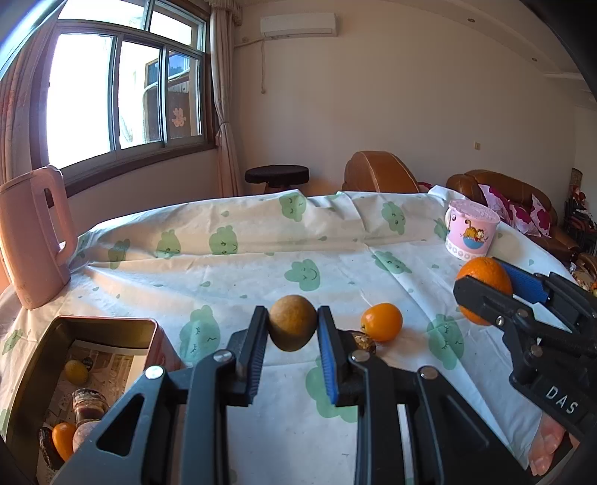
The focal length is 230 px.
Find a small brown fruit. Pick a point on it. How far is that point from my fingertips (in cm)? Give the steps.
Where the fingertips would meet: at (291, 314), depth ≈ 13.1 cm
Small brown fruit: at (291, 322), depth ≈ 10.5 cm
Forward = object depth - fingertip depth = 10.5 - 13.1 = -2.6 cm
Right of the fingertips ≈ 0.0 cm
Down from the fingertips ≈ -0.3 cm
Total distance = √(forward² + right² + down²) = √((-2.6)² + 0.0² + (-0.3)²) = 2.6 cm
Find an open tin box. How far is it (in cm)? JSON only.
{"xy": [111, 325], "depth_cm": 15.1}
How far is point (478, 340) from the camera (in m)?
0.166
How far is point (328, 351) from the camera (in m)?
0.084
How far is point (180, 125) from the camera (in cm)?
164.8
